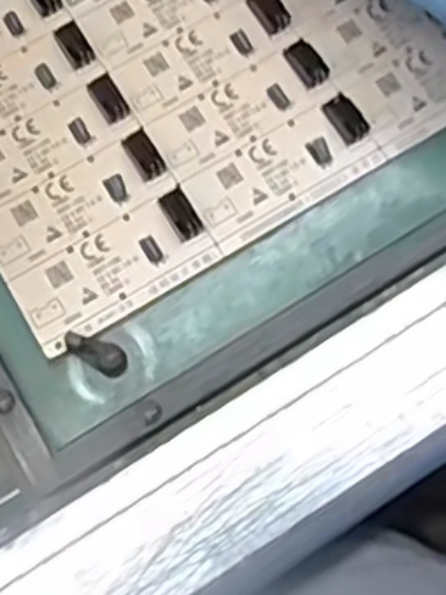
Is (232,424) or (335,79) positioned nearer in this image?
(232,424)

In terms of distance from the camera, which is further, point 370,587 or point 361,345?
point 370,587

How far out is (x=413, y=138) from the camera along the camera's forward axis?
0.967 ft

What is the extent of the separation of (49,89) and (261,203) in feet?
0.272

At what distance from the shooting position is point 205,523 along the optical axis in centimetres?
26.0

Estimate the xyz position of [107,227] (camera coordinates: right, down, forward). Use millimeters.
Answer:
(-38, -23, 284)

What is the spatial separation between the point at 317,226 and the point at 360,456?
7.4 centimetres

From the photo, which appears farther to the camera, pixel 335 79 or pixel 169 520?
pixel 335 79

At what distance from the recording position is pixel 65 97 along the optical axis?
291 mm

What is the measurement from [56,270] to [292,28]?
0.118 m

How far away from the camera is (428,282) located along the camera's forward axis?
11.13 inches

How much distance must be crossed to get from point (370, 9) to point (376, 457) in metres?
0.154

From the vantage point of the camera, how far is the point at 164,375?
278 mm

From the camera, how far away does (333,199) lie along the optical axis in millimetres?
290

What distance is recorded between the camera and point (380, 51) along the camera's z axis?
30.1cm

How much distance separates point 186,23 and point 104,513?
0.166 meters

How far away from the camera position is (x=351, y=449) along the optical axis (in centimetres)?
26.6

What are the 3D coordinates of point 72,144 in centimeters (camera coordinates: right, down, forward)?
(-5.1, -5.2, 28.9)

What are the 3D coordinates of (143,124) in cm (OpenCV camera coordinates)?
(-2.7, -5.9, 29.0)

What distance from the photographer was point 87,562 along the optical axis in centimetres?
25.6

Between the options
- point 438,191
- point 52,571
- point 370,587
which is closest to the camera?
point 52,571

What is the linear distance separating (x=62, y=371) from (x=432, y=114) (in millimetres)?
151

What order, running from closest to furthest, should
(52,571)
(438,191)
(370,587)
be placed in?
(52,571) → (438,191) → (370,587)
